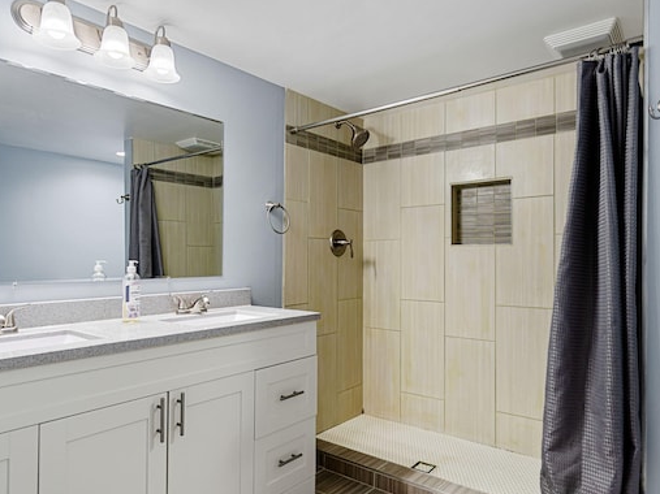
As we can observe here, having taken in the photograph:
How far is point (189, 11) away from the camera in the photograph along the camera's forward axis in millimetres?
1951

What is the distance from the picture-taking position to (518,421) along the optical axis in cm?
279

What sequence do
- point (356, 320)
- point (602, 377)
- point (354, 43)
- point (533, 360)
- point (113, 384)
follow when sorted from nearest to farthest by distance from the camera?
1. point (113, 384)
2. point (602, 377)
3. point (354, 43)
4. point (533, 360)
5. point (356, 320)

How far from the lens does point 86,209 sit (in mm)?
1899

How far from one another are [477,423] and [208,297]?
6.18ft

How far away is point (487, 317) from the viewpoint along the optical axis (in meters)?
2.92

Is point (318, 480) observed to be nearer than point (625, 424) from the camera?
No

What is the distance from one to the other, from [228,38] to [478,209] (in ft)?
6.09

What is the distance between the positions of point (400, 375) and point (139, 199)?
7.05 feet

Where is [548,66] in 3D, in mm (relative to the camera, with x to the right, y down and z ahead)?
(927, -768, 2014)

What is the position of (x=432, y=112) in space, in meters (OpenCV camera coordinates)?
(0.69, -0.91, 3.16)

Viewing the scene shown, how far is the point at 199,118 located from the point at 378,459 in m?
2.12

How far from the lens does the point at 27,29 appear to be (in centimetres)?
168

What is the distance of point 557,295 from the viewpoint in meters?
1.91

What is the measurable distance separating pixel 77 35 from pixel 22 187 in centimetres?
66

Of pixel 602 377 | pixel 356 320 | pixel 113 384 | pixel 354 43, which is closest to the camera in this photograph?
pixel 113 384

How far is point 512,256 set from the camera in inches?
112

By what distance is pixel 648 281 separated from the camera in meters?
1.61

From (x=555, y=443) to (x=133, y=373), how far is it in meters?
1.65

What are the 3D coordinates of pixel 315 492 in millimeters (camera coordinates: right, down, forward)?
(-78, 1286, 2379)

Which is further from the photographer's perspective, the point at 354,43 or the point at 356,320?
the point at 356,320

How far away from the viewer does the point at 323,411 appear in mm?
3042

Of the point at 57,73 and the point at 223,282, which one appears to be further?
the point at 223,282
